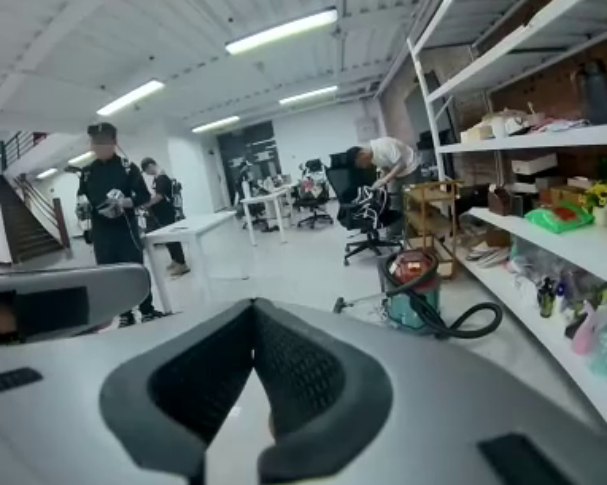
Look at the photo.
the camera and pixel <418, 217> less than 10 ft apart?
Options: Yes | No
Yes
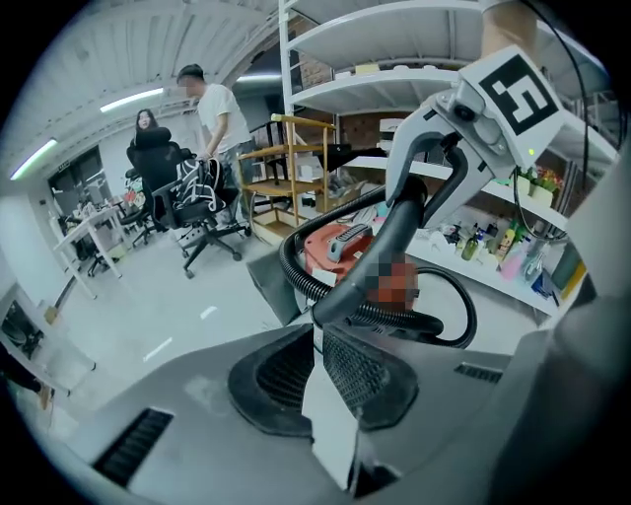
the camera and pixel <452, 191> less than 0.2 ft apart?
Options: Yes | No
No
